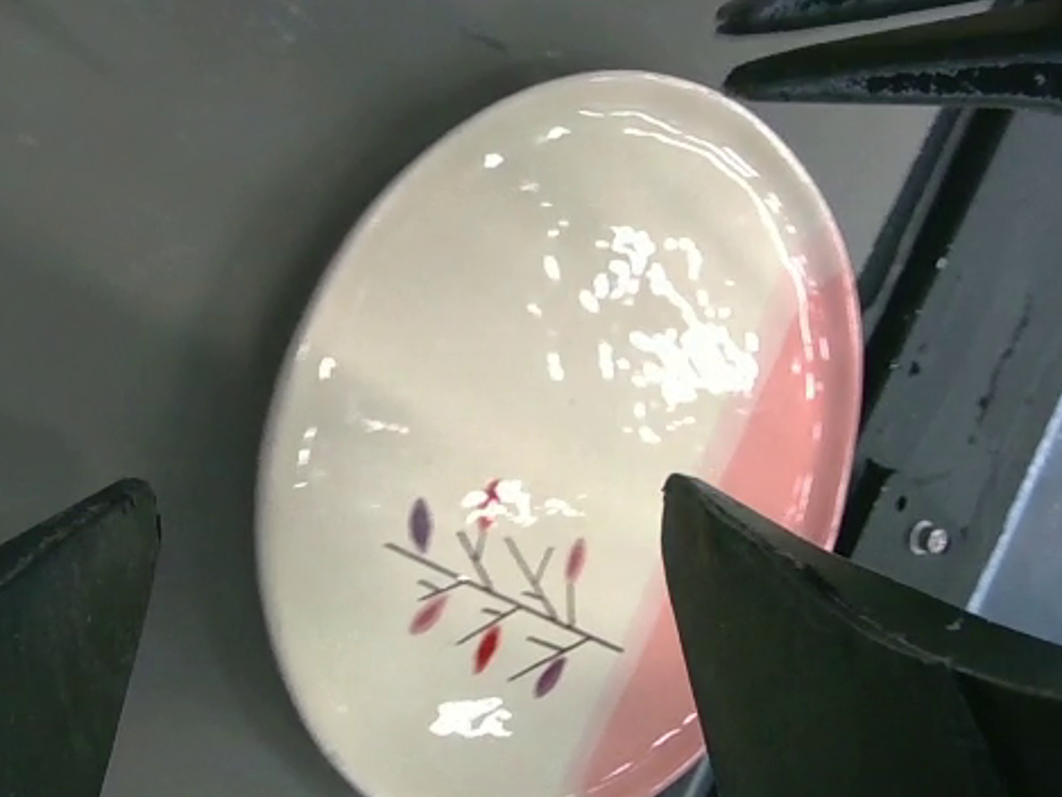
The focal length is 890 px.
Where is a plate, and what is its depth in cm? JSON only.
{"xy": [598, 297], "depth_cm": 23.4}
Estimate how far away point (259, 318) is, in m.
0.192
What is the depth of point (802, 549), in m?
0.109
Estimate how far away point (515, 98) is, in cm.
20.4
